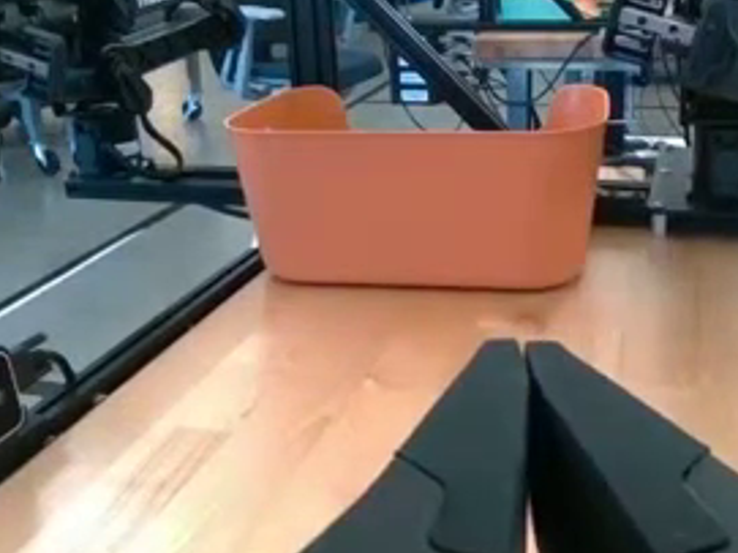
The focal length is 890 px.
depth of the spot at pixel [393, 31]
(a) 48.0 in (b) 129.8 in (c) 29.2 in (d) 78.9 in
c
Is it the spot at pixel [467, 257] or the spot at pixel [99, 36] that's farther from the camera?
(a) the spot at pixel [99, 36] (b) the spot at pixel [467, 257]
a
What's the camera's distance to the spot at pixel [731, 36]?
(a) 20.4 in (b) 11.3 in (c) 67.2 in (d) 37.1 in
a
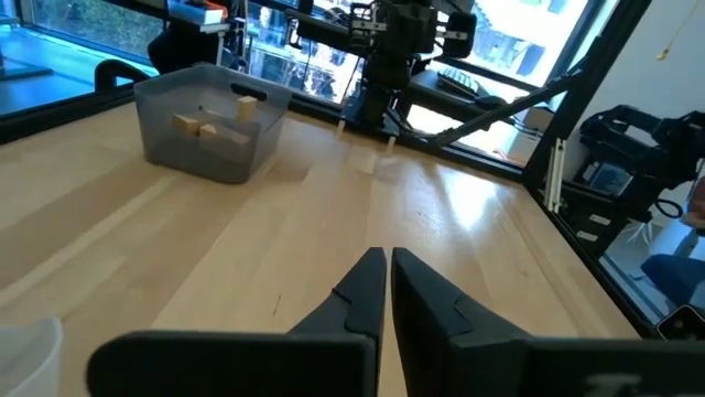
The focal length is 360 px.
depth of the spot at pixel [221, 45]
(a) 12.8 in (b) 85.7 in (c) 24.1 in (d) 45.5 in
b
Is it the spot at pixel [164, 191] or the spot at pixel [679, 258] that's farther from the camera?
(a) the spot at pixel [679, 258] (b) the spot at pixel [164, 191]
a
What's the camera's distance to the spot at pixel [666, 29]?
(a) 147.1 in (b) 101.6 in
b
